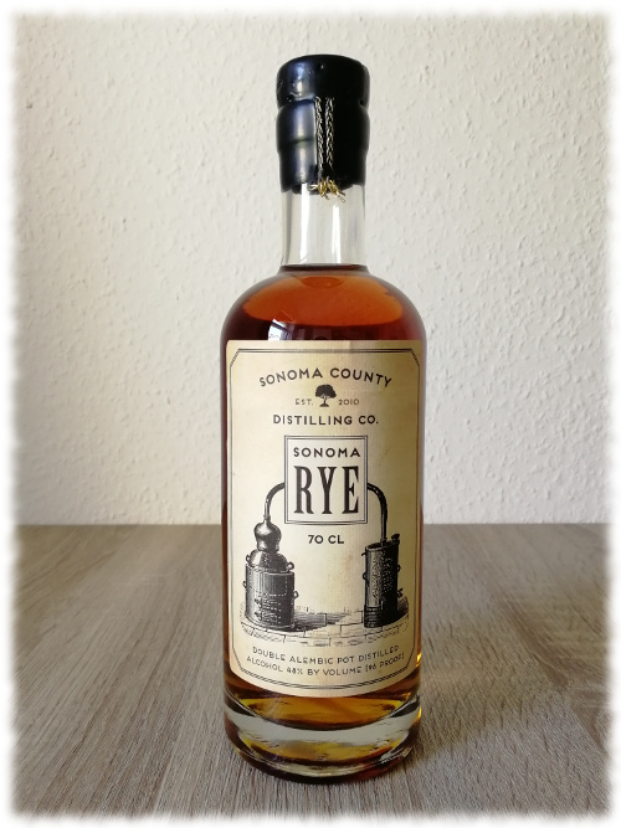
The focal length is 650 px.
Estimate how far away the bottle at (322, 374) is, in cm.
26.1
